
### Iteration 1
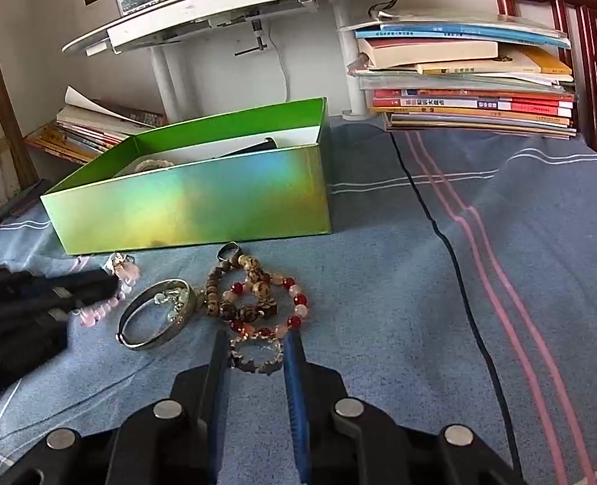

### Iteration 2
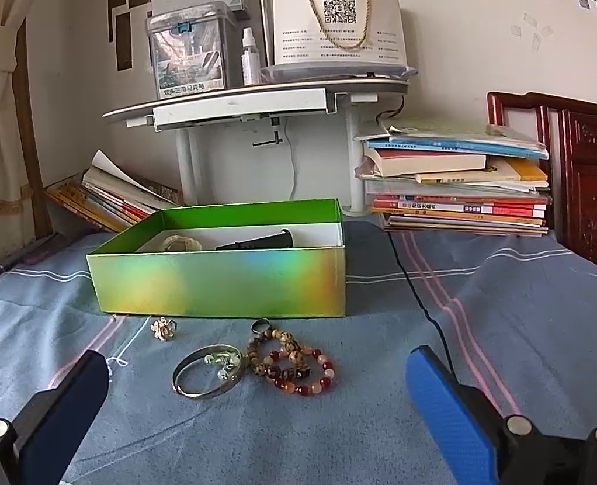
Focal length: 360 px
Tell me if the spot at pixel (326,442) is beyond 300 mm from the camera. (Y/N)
N.
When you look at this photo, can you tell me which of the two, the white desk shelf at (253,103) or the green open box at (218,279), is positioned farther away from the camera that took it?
The white desk shelf.
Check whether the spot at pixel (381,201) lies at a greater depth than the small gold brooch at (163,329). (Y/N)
Y.
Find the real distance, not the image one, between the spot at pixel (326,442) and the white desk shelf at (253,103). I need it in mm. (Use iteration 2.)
408 mm.
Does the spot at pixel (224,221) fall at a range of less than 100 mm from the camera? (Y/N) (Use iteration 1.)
N.
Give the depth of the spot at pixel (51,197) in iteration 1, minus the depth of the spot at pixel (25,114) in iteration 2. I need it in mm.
-248 mm.
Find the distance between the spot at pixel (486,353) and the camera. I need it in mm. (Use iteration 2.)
267 mm.
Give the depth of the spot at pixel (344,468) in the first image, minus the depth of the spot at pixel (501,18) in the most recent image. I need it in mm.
-559 mm.
